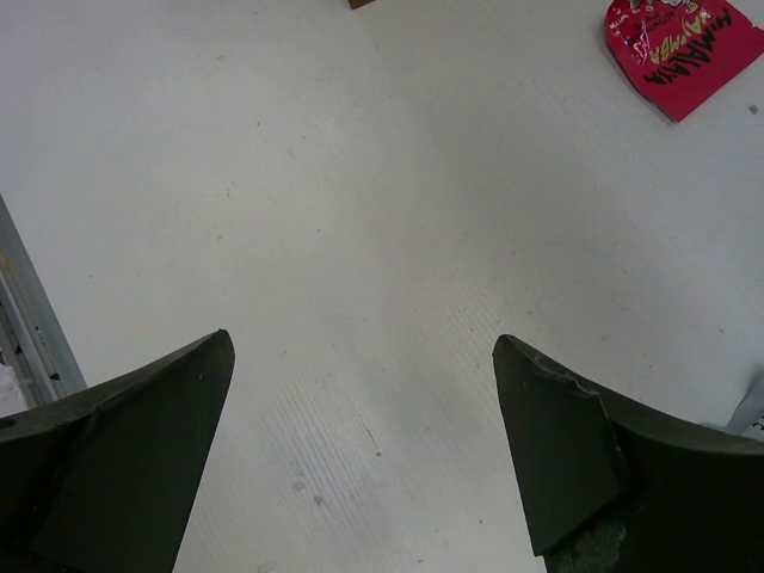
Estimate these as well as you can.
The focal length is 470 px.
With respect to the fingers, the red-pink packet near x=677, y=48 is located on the right.
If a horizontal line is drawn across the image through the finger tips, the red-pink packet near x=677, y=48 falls above it.
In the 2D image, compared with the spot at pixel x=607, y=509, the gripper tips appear higher.
